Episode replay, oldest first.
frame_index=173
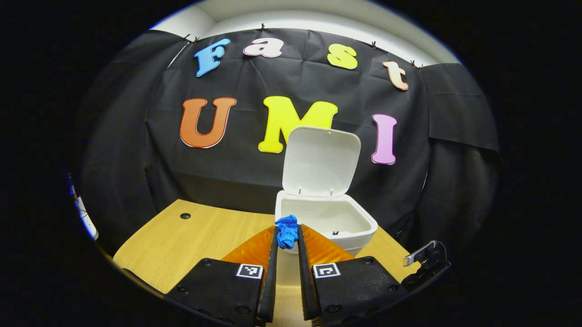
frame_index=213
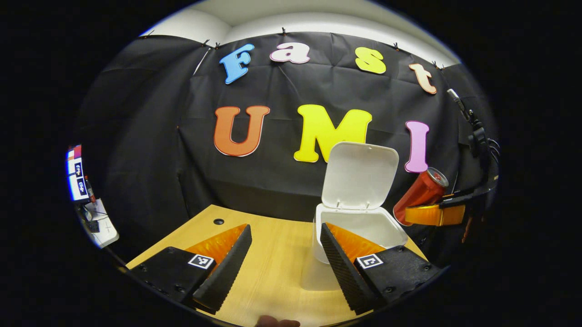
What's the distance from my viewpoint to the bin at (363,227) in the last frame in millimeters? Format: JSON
{"result_mm": 352}
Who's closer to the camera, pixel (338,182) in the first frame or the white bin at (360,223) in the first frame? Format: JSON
{"result": "white bin at (360,223) in the first frame"}
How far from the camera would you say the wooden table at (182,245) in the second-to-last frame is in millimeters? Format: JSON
{"result_mm": 309}
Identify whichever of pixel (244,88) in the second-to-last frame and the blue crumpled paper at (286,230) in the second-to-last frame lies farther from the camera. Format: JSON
{"result": "pixel (244,88) in the second-to-last frame"}
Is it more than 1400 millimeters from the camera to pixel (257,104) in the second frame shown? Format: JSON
{"result": false}
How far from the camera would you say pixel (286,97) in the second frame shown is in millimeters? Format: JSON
{"result_mm": 639}
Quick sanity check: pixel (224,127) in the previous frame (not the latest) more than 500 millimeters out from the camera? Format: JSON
{"result": true}
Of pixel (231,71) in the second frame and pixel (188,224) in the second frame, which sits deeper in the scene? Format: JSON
{"result": "pixel (231,71) in the second frame"}
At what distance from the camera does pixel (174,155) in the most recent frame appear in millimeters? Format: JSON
{"result_mm": 664}
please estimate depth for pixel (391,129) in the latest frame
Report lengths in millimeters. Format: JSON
{"result_mm": 552}
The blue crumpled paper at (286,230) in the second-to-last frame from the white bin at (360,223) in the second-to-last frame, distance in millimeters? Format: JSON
{"result_mm": 246}
